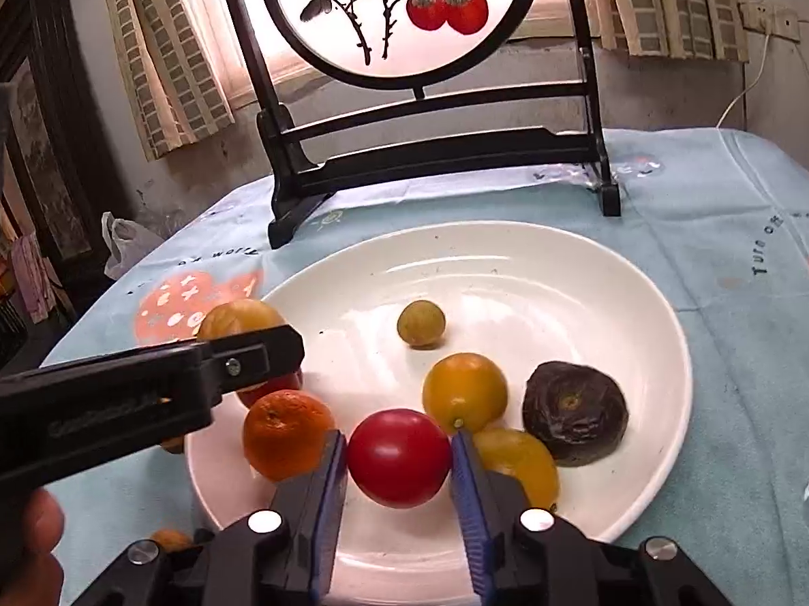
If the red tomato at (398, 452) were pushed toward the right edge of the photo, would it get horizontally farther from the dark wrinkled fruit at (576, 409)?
No.
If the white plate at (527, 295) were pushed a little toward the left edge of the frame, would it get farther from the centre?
No.
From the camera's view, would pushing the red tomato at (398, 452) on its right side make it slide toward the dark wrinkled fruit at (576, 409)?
No.
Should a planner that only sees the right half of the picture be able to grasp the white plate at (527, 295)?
Yes.
